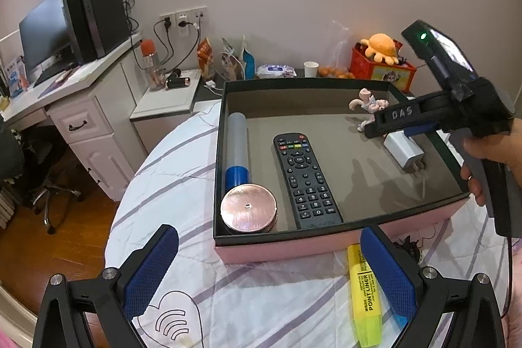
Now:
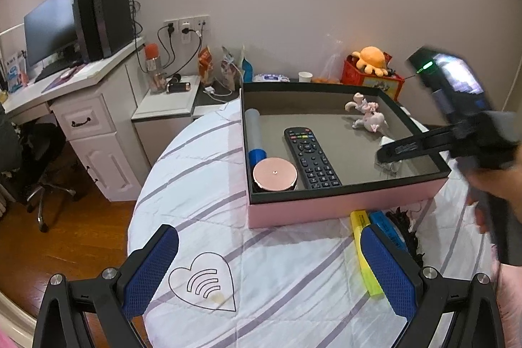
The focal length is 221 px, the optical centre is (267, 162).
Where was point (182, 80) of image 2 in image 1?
[181, 75]
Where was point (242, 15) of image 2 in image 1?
[241, 5]
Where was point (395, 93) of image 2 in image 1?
[407, 83]
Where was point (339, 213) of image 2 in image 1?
[334, 248]
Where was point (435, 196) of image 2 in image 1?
[452, 216]
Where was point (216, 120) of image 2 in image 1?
[198, 126]
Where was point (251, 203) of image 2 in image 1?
[217, 245]
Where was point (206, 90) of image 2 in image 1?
[206, 84]
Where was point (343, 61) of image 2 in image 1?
[351, 48]
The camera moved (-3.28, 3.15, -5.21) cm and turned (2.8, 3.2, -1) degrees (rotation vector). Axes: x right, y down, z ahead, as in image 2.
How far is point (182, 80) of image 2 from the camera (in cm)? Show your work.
In image 1: (181, 75)
Lens distortion: too large to triangulate
Estimated depth ~ 107.8 cm
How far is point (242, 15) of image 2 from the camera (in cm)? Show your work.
In image 1: (241, 5)
Lens distortion: too large to triangulate
Estimated depth ~ 93.6 cm
